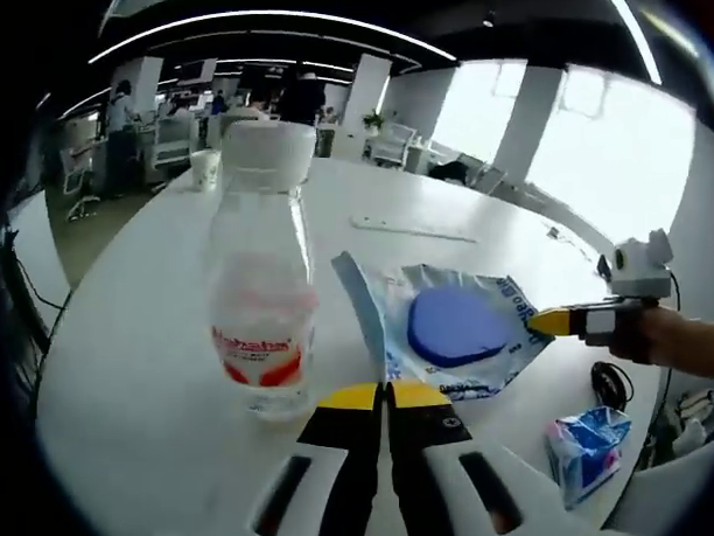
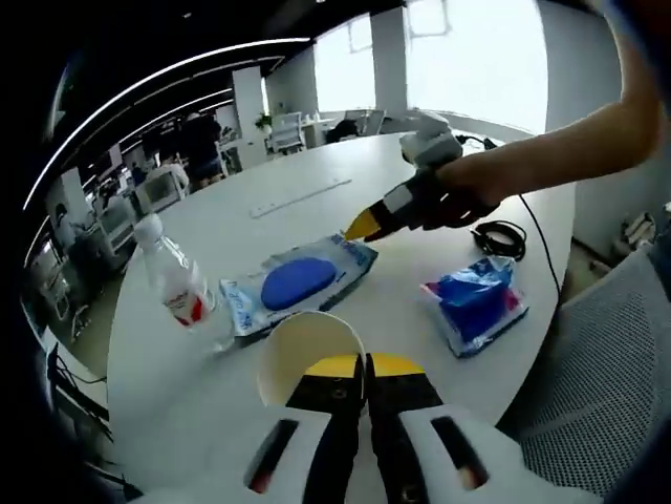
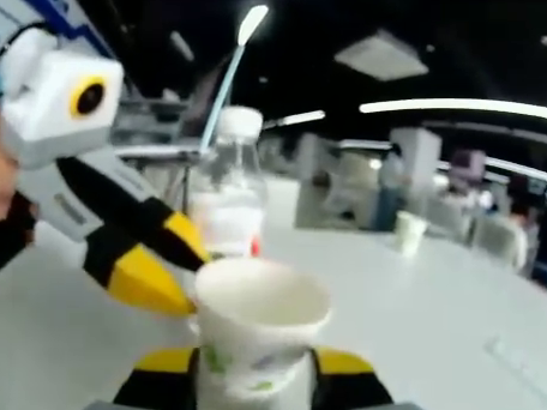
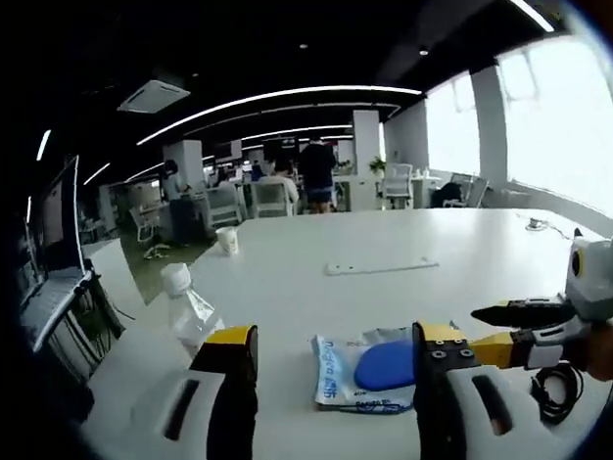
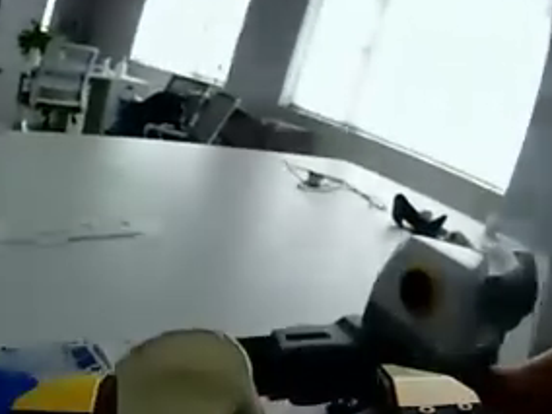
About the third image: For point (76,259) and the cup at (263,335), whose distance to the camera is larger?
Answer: Point (76,259).
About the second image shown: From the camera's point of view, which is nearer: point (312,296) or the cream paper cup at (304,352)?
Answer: The cream paper cup at (304,352).
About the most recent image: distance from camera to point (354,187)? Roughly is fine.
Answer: Approximately 1510 mm.
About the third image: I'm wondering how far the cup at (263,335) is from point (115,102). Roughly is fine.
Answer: Approximately 164 mm.
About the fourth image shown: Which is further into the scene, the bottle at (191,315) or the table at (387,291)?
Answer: The table.
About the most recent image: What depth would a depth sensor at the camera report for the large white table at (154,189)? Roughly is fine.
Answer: Approximately 820 mm.
